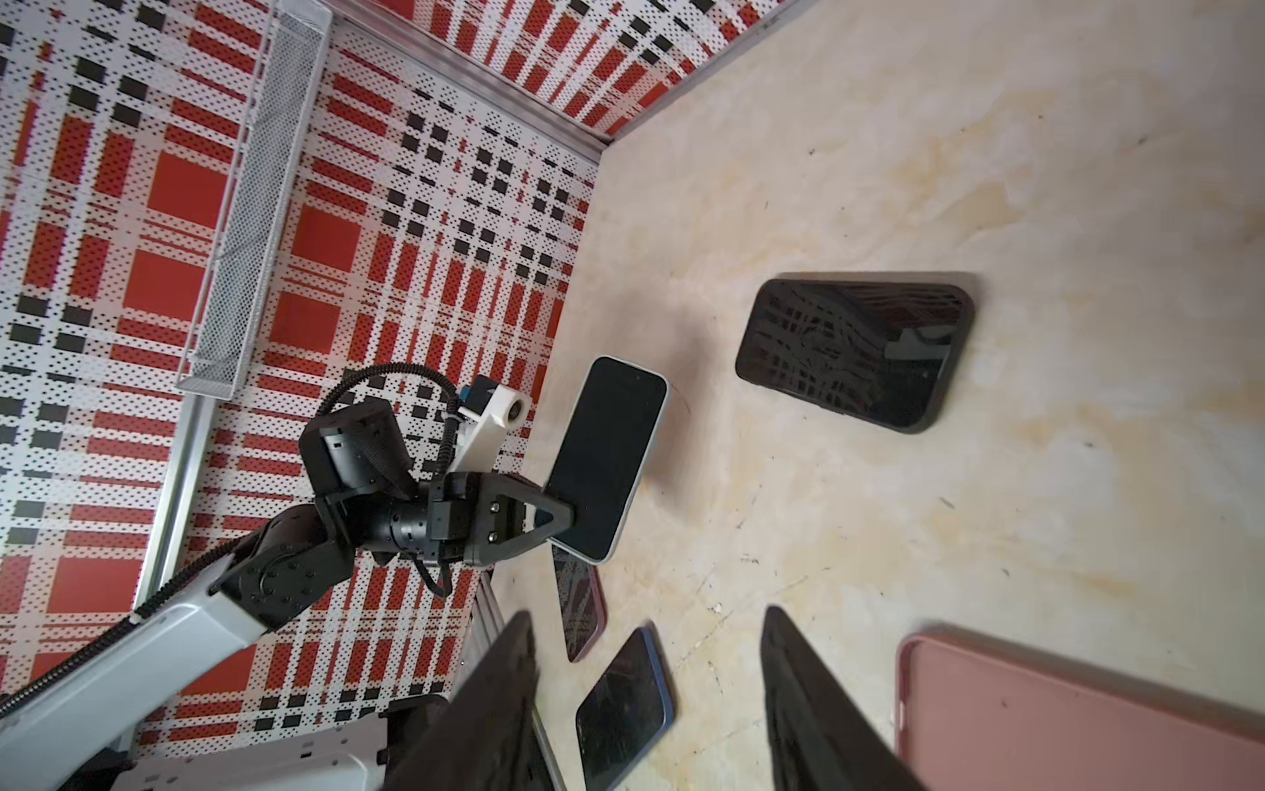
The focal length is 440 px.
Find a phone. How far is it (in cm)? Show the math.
Pixel: (617, 416)
Endpoints: (567, 550), (635, 365)
Size in the image = sqrt((635 - 567)^2 + (550 - 365)^2) = 197 px
Actual size ≈ 15.0 cm
Distance from the camera = focal length * actual size / size in the image = 440 * 15.0 / 197 = 33.5 cm
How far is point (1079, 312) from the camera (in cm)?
18.7
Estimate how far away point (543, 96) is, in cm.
70.5
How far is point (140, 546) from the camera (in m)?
0.57
